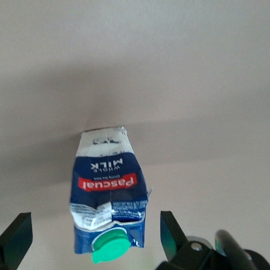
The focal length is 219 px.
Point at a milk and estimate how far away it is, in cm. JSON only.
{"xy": [106, 191], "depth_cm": 19.4}
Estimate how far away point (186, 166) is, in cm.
39.0
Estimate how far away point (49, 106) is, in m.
0.34
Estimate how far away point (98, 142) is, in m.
0.29
